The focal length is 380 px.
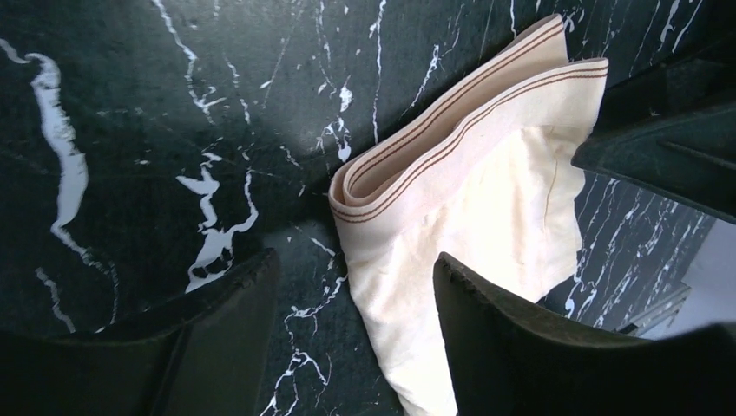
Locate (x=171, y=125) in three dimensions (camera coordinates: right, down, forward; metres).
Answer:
(-0.060, -0.027, 0.117)

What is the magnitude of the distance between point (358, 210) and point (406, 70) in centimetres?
6.2

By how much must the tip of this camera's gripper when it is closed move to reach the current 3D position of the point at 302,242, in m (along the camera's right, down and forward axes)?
(-0.023, -0.004, 0.015)

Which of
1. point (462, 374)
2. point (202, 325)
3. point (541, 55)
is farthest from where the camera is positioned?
point (541, 55)

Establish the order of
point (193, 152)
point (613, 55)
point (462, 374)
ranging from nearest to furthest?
point (462, 374)
point (193, 152)
point (613, 55)

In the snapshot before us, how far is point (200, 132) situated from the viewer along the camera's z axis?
0.404ft

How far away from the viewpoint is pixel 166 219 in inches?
5.08

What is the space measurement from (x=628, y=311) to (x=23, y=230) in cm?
63.6

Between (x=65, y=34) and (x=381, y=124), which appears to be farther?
(x=381, y=124)

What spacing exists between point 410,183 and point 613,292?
415 millimetres

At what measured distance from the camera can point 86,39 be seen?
98 millimetres

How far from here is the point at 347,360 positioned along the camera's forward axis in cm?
21.8

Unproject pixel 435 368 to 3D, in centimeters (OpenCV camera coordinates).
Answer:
(4.9, 10.3, 24.5)

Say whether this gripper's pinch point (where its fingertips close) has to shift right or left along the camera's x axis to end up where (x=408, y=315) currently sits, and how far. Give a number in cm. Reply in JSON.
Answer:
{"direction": "right", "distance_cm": 2.8}

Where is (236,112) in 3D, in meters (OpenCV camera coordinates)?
(-0.042, -0.034, 0.126)

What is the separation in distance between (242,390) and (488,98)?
15.6 centimetres

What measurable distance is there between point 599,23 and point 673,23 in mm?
91

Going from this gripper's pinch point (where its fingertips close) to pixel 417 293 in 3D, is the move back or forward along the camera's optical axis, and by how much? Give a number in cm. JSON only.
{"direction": "forward", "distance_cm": 5.0}

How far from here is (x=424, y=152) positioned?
0.541 feet

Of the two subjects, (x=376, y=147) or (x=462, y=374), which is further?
(x=376, y=147)

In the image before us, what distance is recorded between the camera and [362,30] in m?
0.14

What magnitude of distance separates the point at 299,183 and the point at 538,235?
0.18 metres

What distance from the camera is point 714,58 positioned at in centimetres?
18.9

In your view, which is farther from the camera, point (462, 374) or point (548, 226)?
point (548, 226)

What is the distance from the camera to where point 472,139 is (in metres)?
0.17

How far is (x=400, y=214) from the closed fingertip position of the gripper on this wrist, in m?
0.03

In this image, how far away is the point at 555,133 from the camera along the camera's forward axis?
0.665 ft
